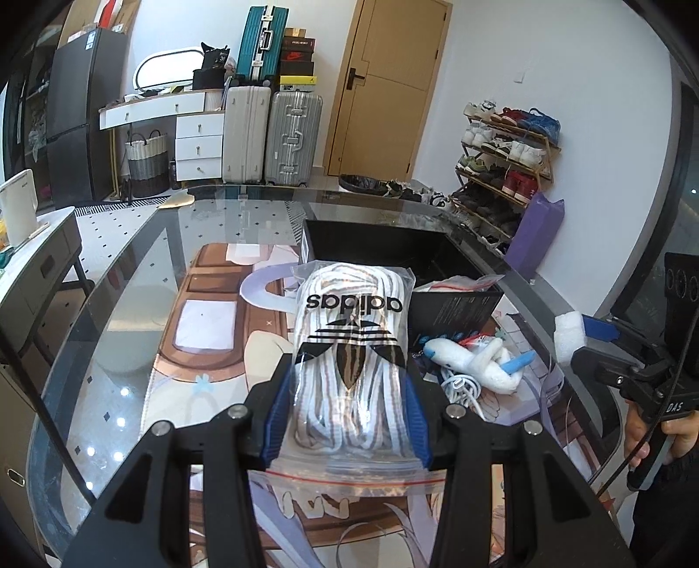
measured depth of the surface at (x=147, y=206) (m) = 1.349
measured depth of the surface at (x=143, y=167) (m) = 1.331
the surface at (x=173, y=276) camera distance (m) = 0.268
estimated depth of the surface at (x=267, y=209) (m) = 0.470
